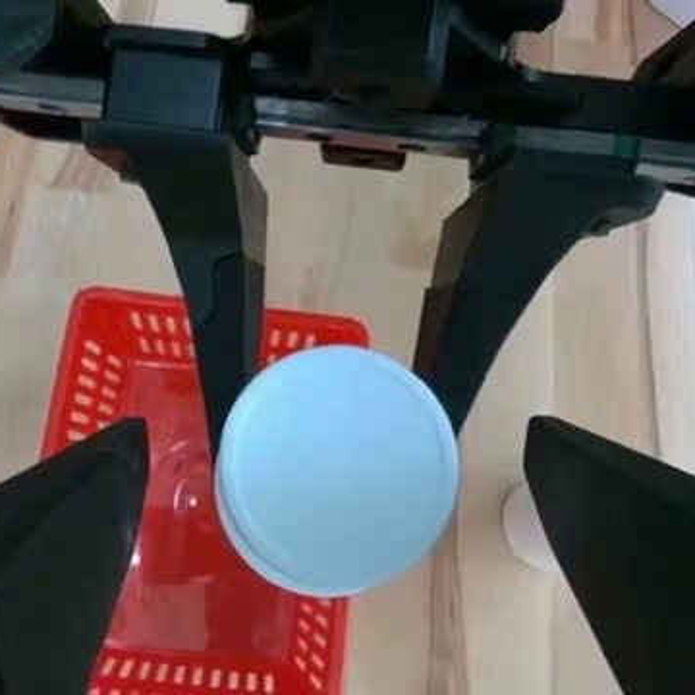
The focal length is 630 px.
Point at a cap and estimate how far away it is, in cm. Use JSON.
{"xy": [338, 462], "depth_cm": 9.1}
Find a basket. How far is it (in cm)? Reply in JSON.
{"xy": [213, 634], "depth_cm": 26.1}
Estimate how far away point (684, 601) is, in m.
0.072
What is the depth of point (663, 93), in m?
0.120
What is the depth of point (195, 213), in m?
0.123
